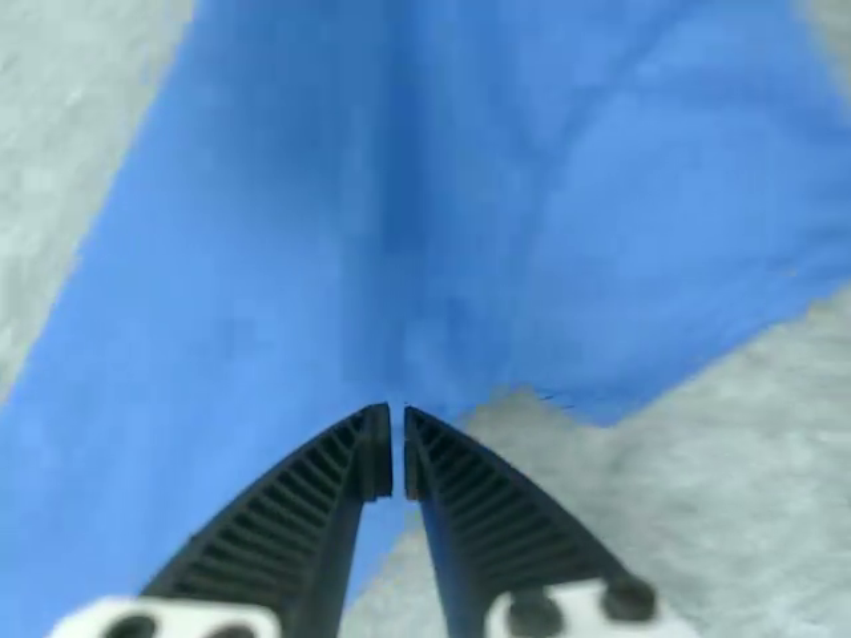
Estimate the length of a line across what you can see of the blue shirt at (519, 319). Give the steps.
True span ≈ 24.9 cm
Edge pixels: (49, 319), (783, 319)
Apparent span = 783 − 49 = 734 px
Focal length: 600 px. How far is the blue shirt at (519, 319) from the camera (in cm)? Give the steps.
Distance from the camera = focal length × true span ÷ apparent span = 600 × 24.9 ÷ 734 = 20.4 cm
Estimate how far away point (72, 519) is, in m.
0.23
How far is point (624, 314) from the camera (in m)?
0.19
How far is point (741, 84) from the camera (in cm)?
17.9
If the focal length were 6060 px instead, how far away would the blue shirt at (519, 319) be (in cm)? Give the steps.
Distance from the camera = focal length × true span ÷ apparent span = 6060 × 24.9 ÷ 734 = 205.6 cm
